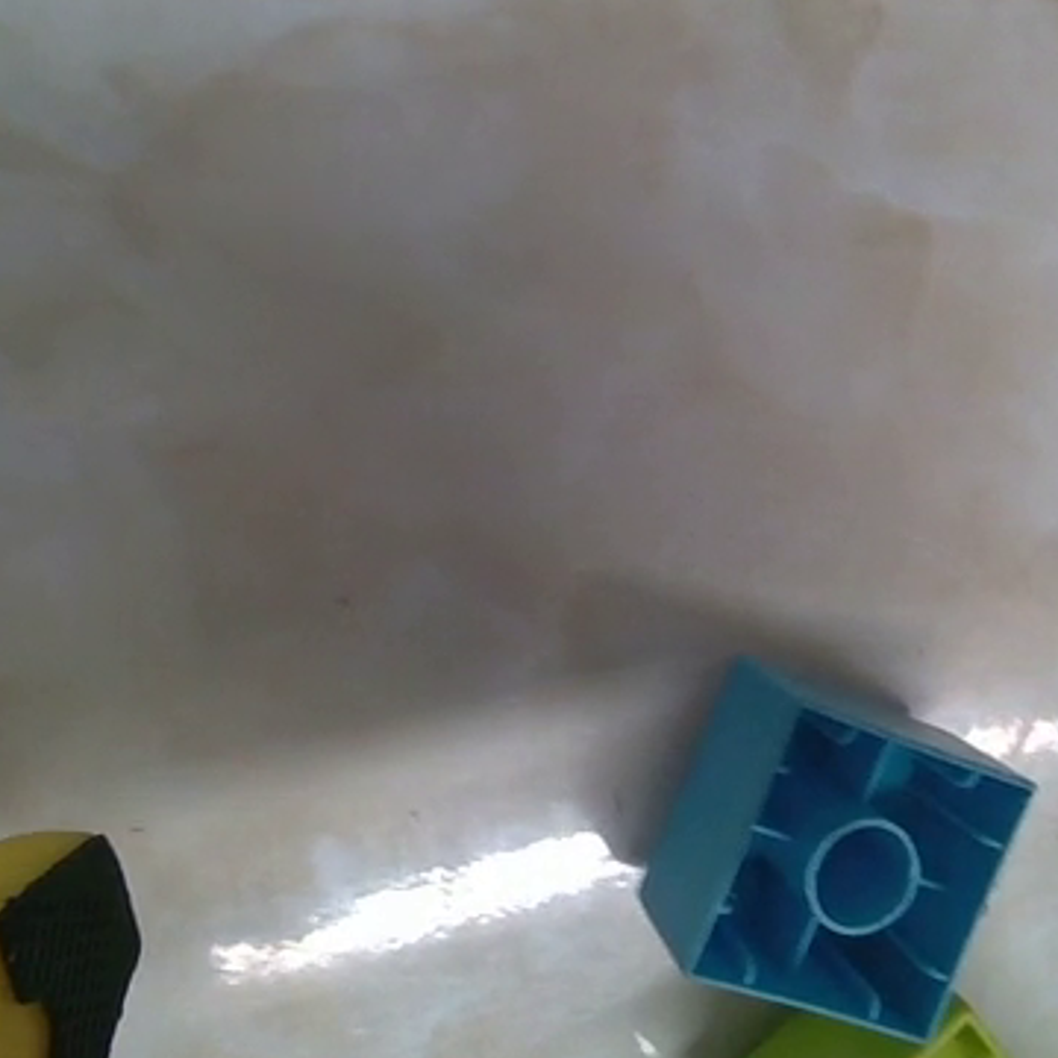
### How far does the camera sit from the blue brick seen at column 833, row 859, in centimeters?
The blue brick seen at column 833, row 859 sits about 13.0 cm away.

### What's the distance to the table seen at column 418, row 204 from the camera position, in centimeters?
Maybe 12.7 cm.

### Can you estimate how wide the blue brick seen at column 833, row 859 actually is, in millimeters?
Looks like 37 mm.

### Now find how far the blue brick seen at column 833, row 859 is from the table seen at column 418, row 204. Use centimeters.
Straight line: 8.6 cm.

